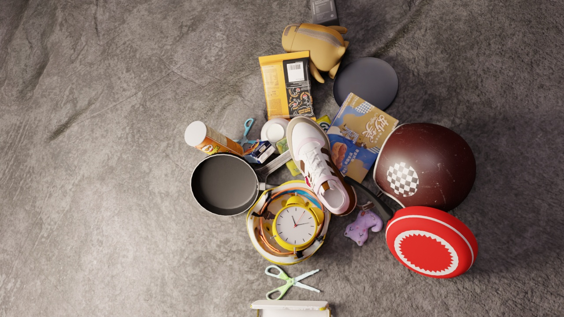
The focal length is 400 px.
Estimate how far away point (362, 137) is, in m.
1.091
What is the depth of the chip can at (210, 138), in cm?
123.3
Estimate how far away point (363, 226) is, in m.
1.083
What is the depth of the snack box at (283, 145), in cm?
119.4
